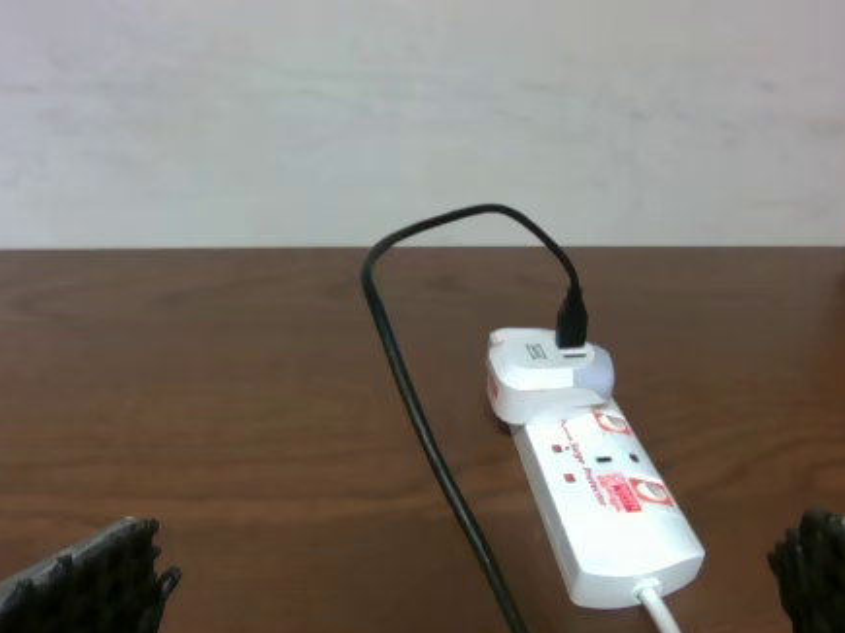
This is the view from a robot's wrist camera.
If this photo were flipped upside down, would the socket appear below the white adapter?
no
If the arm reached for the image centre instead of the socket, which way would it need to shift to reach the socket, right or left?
right
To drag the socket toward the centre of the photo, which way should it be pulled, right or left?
left
